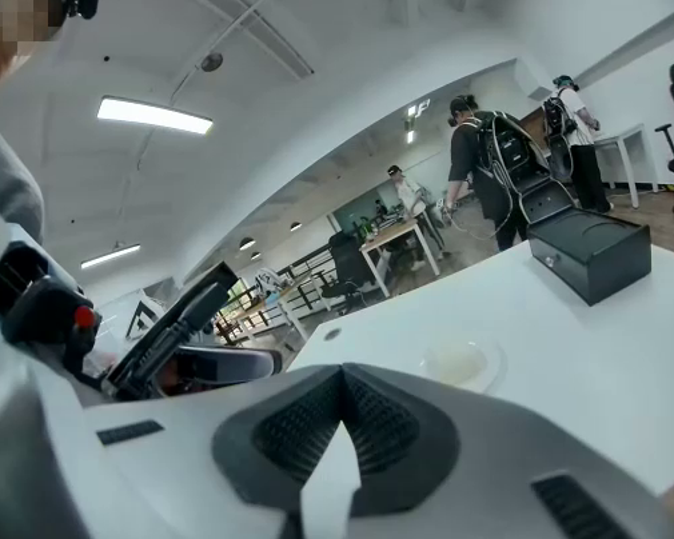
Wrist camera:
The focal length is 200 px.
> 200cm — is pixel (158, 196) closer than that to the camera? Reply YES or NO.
NO
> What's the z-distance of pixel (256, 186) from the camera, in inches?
about 110.0in
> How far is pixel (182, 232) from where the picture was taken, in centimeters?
about 318.5cm
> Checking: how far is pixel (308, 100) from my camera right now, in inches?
about 89.4in
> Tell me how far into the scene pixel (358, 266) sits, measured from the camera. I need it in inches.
about 108.3in
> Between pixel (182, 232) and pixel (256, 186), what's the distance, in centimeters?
about 181.9cm
